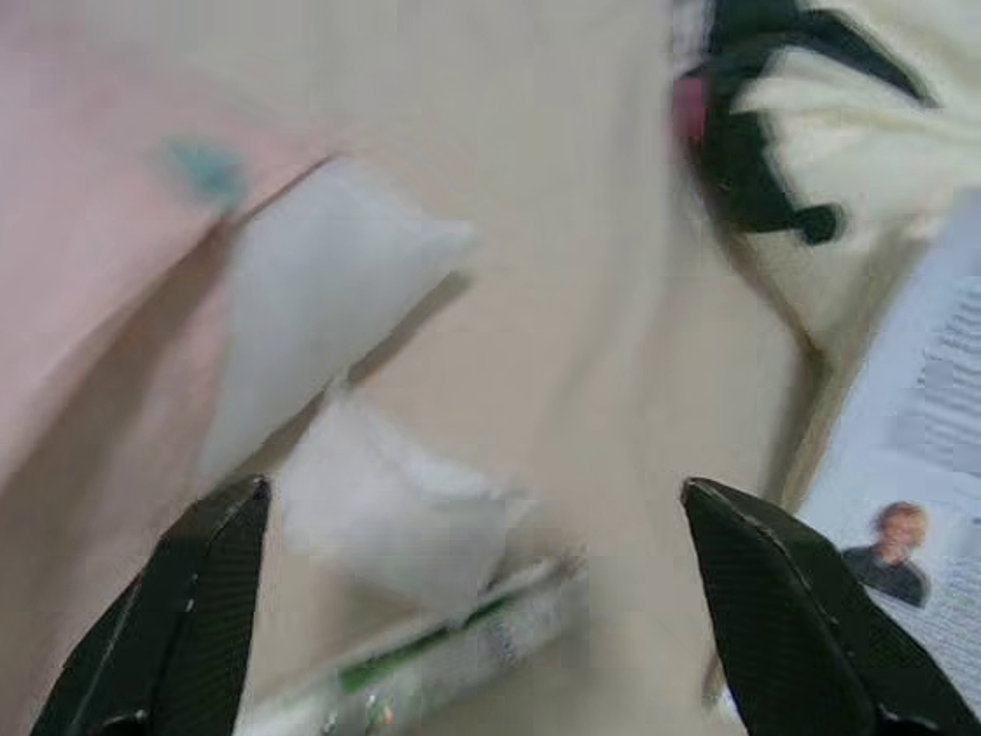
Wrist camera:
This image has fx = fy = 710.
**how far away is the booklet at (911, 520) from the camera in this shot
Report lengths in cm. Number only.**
25.0

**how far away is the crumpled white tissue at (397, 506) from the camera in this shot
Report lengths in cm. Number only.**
28.9

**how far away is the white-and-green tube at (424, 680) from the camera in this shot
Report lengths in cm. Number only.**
25.9

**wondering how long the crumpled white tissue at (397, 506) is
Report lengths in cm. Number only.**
9.7

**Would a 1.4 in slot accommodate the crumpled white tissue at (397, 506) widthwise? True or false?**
false

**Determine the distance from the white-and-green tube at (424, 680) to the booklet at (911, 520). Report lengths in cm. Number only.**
18.3

